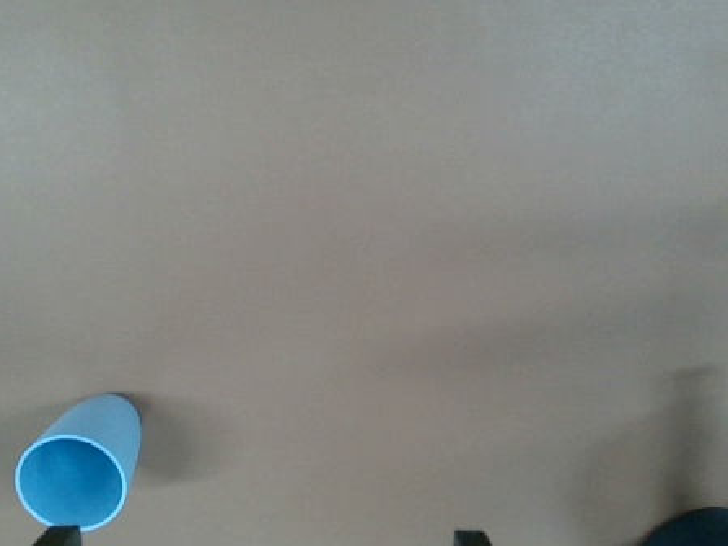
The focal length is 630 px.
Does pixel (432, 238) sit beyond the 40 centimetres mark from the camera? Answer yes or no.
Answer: yes
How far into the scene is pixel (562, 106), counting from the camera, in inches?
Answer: approx. 20.5 inches
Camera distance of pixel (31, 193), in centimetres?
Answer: approx. 47.9 centimetres
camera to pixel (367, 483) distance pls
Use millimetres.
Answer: approx. 569 millimetres
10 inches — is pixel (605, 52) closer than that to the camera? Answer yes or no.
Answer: no
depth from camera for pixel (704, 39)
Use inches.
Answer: approx. 20.6 inches
